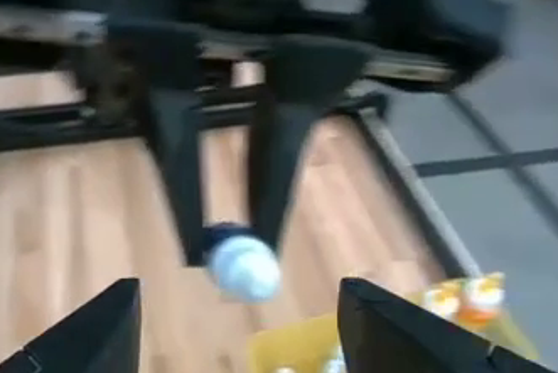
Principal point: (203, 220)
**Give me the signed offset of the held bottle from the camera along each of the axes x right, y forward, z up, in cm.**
1.1, 14.7, -1.4

